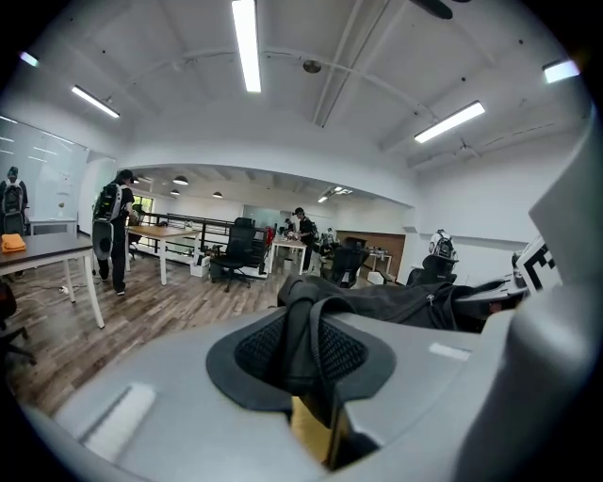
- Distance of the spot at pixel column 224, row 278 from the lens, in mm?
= 2429
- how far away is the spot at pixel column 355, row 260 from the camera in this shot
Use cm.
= 188.5
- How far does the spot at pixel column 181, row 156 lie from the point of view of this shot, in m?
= 2.313
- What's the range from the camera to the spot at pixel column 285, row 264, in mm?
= 3786
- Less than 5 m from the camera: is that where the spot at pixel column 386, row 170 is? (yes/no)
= yes
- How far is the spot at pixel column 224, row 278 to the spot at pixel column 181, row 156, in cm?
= 278.6
